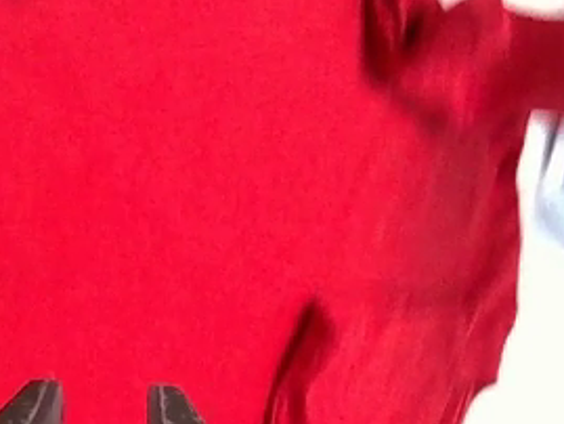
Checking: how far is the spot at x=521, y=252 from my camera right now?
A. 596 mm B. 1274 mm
A
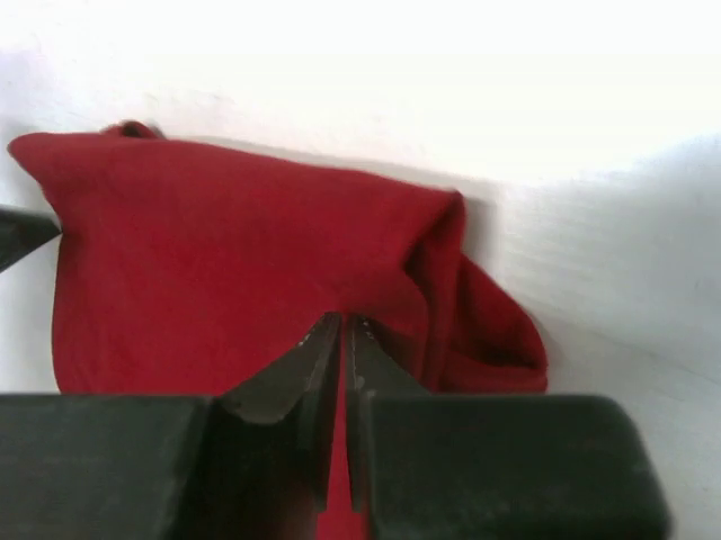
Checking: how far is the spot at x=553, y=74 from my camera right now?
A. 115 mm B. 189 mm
A
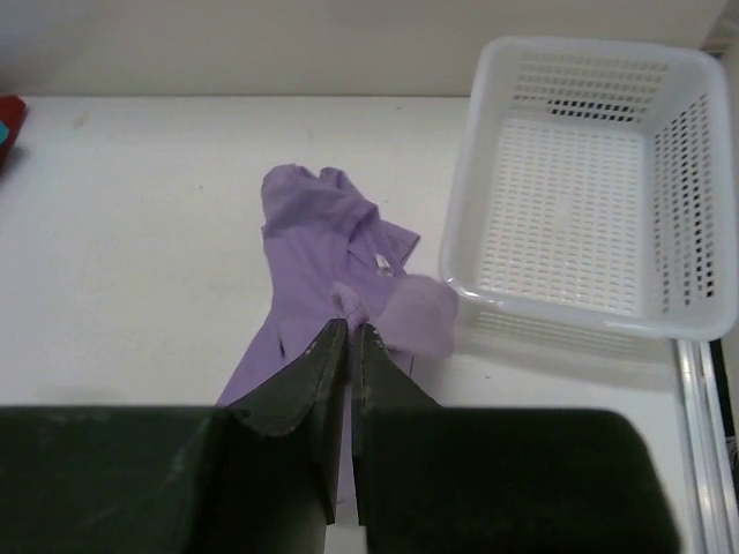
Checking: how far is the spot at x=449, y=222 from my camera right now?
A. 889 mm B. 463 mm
B
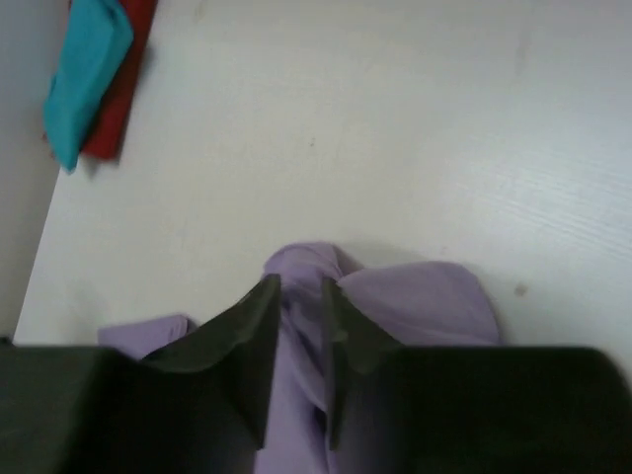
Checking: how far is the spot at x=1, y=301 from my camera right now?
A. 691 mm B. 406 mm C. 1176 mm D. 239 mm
A
